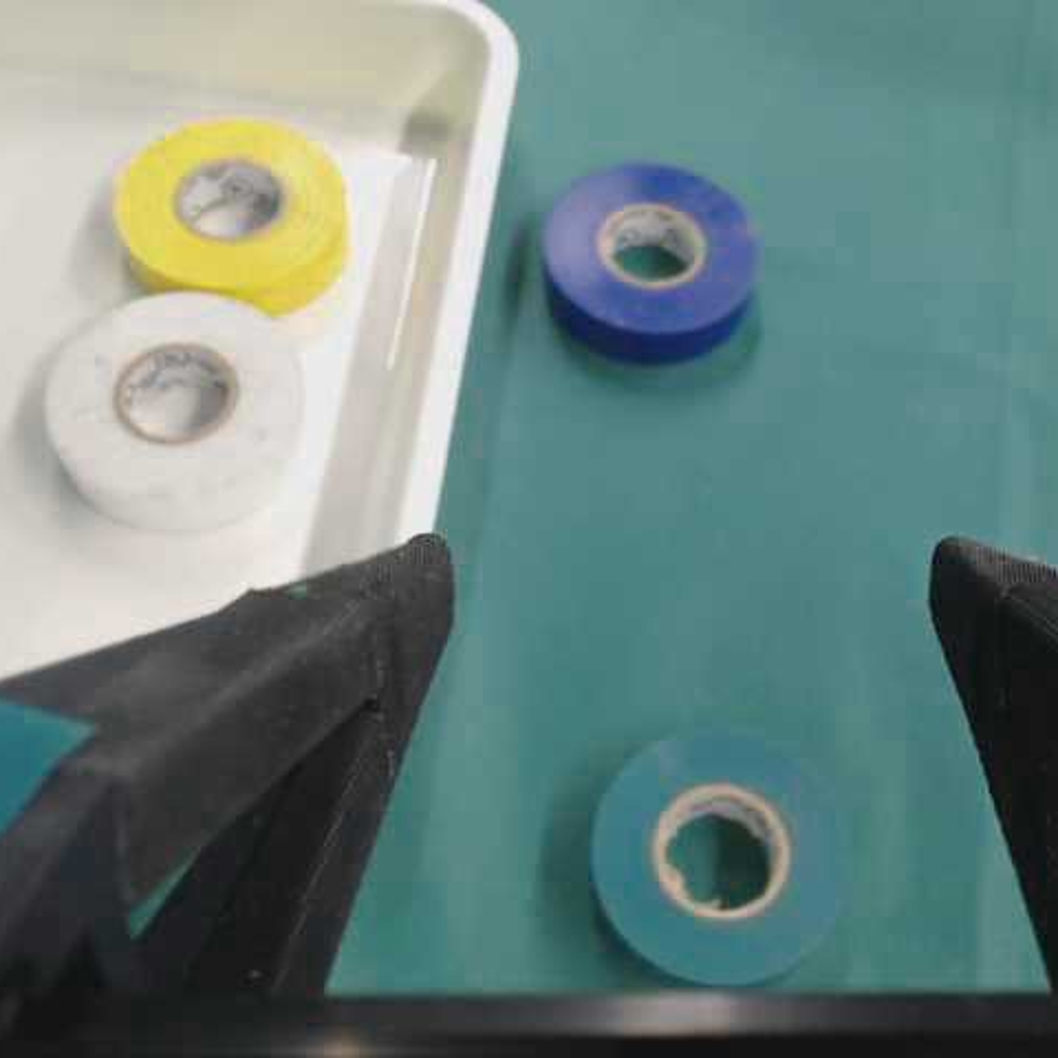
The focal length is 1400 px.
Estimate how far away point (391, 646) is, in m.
0.145
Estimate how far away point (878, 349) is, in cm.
49.6
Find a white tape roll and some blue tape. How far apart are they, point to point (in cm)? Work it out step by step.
White tape roll: at (177, 395), depth ≈ 44.6 cm
Blue tape: at (657, 320), depth ≈ 46.8 cm
Offset in the image plane ≈ 15.5 cm
Depth offset = 46.8 − 44.6 = 2.2 cm
Straight-line distance = √(offset in the image plane² + depth offset²) = √(15.5² + 2.2²) = 15.7 cm
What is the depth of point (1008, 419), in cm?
48.7
